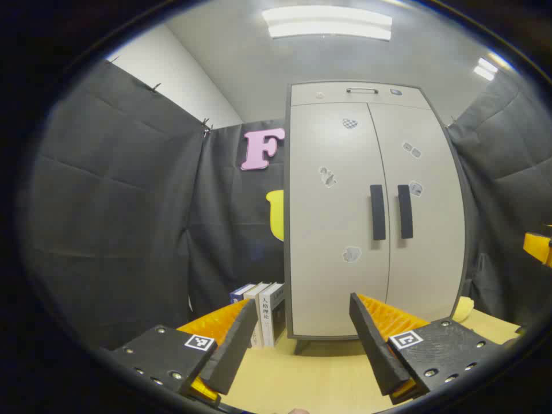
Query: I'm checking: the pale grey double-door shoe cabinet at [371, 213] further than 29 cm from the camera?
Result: Yes
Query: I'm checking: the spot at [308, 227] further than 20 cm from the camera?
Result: Yes
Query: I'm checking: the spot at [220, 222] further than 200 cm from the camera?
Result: No
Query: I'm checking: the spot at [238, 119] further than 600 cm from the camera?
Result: No
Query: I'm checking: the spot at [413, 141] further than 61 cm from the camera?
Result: No
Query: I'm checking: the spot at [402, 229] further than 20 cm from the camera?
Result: Yes
